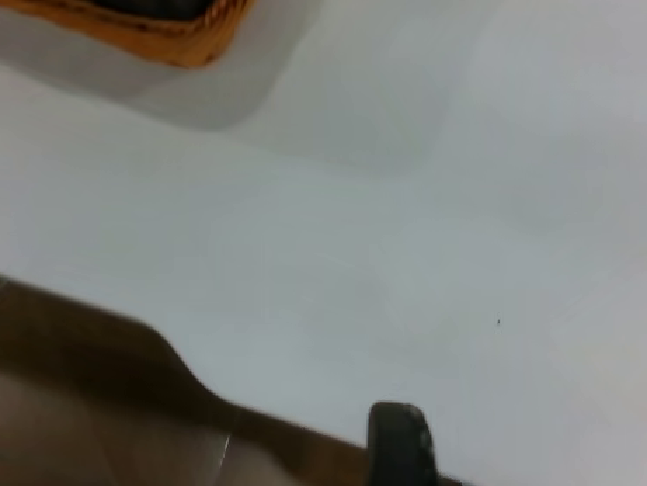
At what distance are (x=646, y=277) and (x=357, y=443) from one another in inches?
6.78

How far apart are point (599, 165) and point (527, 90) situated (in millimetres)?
56

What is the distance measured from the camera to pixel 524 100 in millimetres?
478

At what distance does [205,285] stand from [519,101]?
0.654 feet

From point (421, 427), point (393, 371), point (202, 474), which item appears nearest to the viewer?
point (421, 427)

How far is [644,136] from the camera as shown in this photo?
47.4cm

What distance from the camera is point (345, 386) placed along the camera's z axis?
1.443ft

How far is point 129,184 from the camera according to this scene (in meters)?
0.463

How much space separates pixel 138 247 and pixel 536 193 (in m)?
0.216

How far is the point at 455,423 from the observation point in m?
0.436

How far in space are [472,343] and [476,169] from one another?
94mm

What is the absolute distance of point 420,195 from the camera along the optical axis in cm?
46.4

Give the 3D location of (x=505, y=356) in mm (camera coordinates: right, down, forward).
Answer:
(93, 58, 445)

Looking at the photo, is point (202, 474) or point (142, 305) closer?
point (142, 305)

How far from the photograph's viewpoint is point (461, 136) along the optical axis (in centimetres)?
47.2

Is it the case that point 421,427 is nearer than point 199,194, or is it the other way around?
point 421,427

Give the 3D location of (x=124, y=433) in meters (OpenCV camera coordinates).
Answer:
(-0.260, 0.249, 1.110)

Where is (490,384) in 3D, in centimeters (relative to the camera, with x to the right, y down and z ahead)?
(8.4, 7.1, 44.1)

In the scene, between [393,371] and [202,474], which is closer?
[393,371]

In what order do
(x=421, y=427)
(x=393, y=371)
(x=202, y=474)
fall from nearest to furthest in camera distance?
(x=421, y=427)
(x=393, y=371)
(x=202, y=474)

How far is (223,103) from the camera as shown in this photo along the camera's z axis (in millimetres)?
475

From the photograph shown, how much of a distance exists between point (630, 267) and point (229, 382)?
8.52 inches

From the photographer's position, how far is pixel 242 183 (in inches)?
18.29
